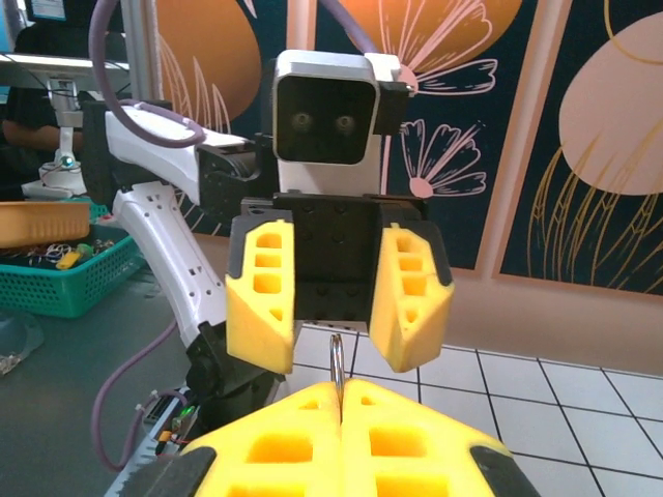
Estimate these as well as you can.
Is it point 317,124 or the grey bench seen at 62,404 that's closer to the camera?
Point 317,124.
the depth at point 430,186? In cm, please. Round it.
~67 cm.
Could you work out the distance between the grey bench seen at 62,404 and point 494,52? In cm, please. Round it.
~75 cm.
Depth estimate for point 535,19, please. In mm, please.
~561 mm.
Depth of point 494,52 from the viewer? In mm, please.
~584 mm.
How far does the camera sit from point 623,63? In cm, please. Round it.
~57 cm.
